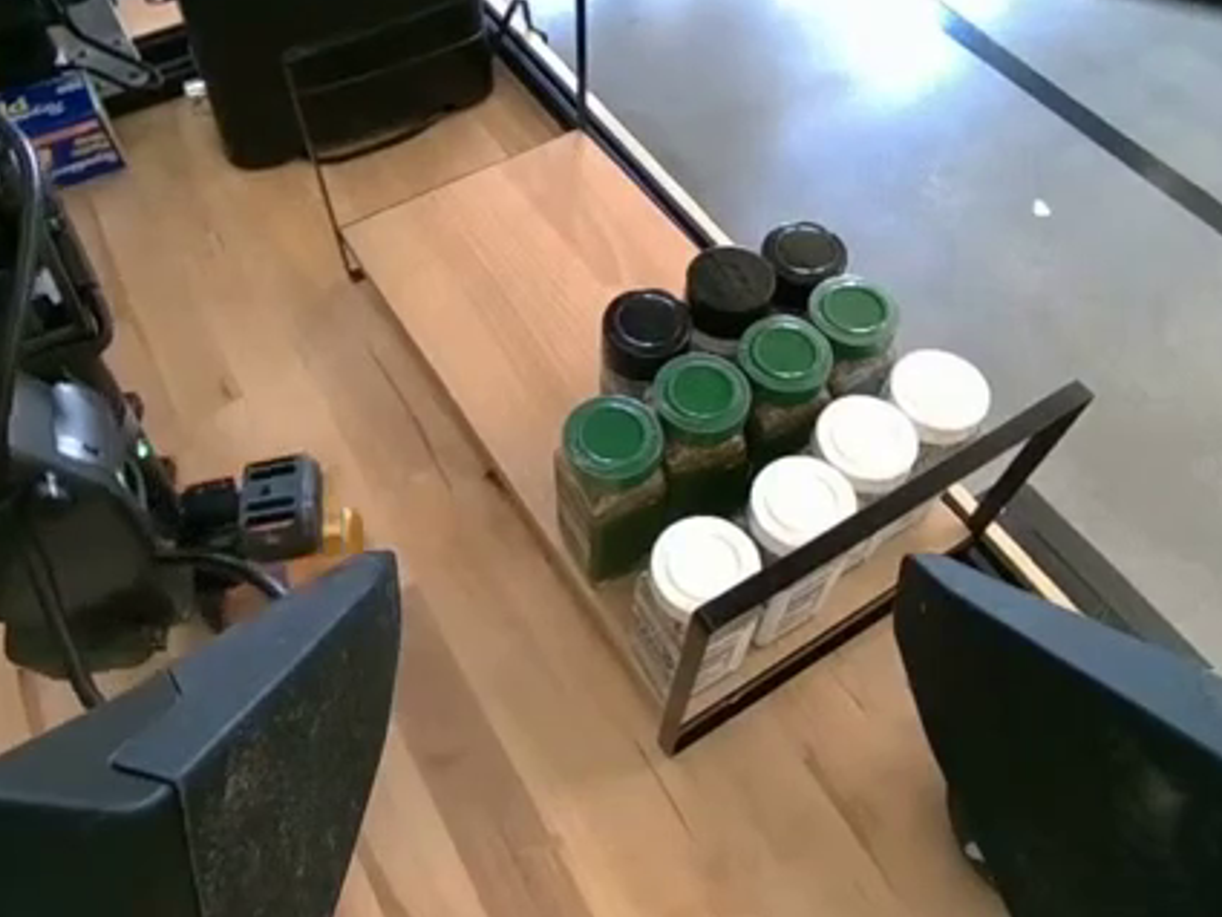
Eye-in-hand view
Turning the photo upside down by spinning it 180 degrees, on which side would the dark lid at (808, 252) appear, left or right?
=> left
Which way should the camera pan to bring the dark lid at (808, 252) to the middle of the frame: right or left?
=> right
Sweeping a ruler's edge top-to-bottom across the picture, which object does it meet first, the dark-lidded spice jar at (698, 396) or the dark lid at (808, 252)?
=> the dark lid
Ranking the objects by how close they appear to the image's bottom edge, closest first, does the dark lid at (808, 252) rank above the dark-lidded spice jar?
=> no
